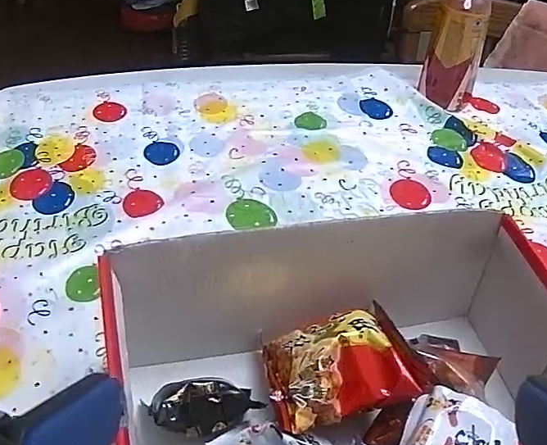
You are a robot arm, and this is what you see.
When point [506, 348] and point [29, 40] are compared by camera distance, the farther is point [29, 40].
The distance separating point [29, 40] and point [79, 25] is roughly 26.0cm.
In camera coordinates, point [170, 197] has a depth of 57.5cm.
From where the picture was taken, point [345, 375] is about 36.1cm away.
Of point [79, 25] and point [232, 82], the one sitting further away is point [79, 25].
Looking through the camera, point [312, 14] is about 212.2cm away.
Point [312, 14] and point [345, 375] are 195.6cm apart.
